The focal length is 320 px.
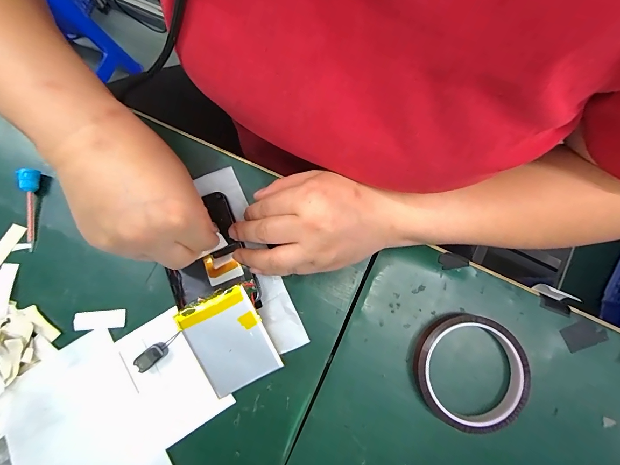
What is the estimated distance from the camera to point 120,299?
0.944ft

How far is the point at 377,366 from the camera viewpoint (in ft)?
0.906

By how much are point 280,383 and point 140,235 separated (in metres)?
0.172

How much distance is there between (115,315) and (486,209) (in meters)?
0.330

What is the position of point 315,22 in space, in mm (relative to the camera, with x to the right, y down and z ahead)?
(3, -106, 159)

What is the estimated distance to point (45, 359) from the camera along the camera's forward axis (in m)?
0.273

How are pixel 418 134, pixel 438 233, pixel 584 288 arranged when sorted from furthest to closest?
pixel 584 288, pixel 438 233, pixel 418 134

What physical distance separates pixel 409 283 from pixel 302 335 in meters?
0.107

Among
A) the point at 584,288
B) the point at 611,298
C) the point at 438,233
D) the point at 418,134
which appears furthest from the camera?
the point at 584,288

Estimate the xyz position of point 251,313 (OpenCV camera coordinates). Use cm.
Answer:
(-4.9, 6.8, 26.3)

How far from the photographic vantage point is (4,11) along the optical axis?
0.609 feet

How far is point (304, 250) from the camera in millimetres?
237

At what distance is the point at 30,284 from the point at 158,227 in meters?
0.201

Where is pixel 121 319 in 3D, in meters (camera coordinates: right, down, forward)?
(-0.169, 0.078, 0.283)

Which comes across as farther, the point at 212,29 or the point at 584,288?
the point at 584,288

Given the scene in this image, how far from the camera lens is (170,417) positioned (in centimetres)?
26.7

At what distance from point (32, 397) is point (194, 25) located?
1.046 feet

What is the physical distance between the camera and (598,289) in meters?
0.503

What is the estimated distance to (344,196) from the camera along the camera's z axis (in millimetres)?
236

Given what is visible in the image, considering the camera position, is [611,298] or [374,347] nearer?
[374,347]

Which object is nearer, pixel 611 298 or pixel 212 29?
pixel 212 29

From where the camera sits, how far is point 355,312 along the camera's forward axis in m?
0.285

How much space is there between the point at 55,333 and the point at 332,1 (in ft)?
1.103
